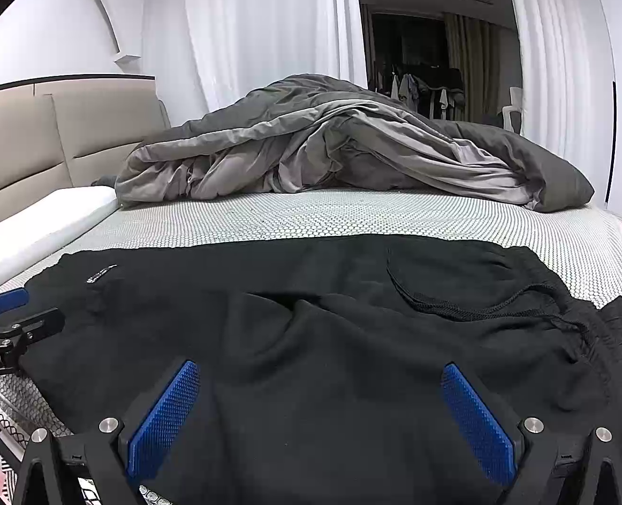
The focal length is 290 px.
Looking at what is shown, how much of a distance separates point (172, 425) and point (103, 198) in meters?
0.956

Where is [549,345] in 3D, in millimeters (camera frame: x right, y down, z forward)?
(167, 60, 144)

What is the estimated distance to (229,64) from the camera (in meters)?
1.589

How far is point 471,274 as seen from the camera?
0.313 m

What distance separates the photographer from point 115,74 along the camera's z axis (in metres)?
1.170

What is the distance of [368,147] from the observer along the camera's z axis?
0.712 metres

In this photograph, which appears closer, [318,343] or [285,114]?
[318,343]

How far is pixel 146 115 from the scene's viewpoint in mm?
1499

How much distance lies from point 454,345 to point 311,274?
0.684 feet

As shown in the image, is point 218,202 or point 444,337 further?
point 218,202

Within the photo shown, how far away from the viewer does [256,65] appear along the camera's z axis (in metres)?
1.614

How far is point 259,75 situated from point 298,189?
1350 millimetres

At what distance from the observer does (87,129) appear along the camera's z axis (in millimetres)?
1016

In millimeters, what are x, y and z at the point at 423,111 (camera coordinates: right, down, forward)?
(1426, -1840, 3222)

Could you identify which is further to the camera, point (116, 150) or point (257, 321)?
point (116, 150)

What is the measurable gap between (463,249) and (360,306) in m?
0.248

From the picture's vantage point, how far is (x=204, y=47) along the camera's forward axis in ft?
4.811

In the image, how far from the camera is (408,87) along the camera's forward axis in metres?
3.088

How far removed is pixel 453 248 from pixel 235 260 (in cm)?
31.2

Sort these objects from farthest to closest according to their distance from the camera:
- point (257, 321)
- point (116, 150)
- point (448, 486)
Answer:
point (116, 150) > point (257, 321) > point (448, 486)

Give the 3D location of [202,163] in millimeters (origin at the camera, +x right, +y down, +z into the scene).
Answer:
(-304, -254, 752)

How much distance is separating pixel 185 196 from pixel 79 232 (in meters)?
0.354

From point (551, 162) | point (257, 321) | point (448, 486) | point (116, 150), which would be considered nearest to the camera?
point (448, 486)
